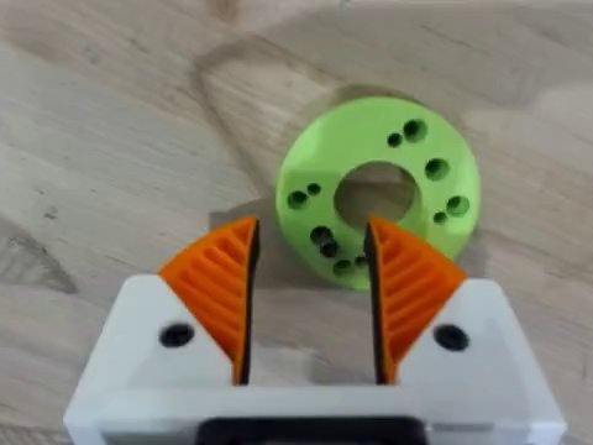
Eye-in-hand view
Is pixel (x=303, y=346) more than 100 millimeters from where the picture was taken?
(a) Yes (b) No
a
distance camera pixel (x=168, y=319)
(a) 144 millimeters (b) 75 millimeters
a
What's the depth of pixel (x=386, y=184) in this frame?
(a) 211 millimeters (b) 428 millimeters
a
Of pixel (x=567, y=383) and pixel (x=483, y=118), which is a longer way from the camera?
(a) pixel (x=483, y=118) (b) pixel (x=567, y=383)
b
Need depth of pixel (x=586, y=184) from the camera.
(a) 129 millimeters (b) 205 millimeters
b
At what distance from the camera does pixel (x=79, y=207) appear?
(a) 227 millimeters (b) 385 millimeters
a
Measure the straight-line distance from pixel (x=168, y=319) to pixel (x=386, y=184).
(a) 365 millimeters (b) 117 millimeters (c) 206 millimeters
b
